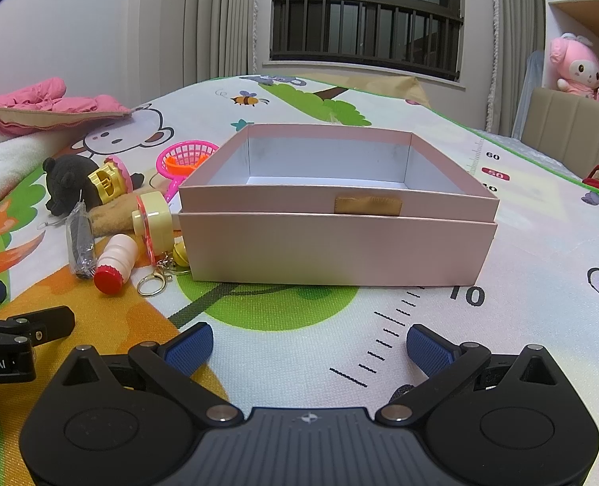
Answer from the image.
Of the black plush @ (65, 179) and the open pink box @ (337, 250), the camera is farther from the black plush.
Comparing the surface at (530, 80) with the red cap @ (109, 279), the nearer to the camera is the red cap @ (109, 279).
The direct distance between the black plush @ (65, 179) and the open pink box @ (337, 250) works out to 0.31 meters.
